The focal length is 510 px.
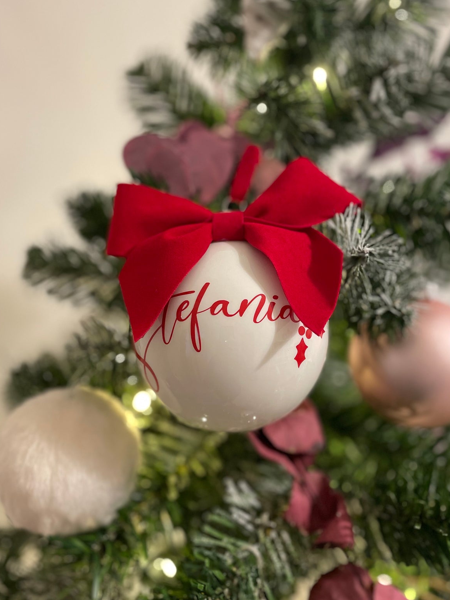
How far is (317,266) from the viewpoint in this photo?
0.28 metres

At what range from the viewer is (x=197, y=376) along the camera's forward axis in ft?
0.88

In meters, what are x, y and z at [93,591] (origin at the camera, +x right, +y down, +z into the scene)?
(-0.09, 0.20, 0.36)

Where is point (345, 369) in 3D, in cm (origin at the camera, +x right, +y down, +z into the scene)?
(16, 9, 67)

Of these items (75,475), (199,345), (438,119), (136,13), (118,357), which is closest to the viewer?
(199,345)

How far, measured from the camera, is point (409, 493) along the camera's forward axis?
365 mm

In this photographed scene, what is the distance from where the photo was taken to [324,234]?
1.04 feet

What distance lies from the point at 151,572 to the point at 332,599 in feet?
0.65

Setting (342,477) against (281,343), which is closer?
(281,343)

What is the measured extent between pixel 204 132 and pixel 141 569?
0.37m

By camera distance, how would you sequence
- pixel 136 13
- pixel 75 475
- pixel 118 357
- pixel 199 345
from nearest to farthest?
pixel 199 345 < pixel 75 475 < pixel 118 357 < pixel 136 13

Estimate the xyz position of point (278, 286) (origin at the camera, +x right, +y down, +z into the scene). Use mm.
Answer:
(29, -7, 273)

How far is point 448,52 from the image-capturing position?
17.4 inches

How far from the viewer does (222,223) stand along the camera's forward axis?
0.29 m

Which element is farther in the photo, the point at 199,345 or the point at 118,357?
the point at 118,357

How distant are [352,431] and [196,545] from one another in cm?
23

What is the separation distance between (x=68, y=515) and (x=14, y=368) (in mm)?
179

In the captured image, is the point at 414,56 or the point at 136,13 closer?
the point at 414,56

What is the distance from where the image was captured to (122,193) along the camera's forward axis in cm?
32

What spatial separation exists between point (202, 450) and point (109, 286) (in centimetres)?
18

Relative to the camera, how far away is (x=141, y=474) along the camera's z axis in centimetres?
44

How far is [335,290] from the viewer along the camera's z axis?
274 mm

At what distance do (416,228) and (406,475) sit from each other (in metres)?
0.20
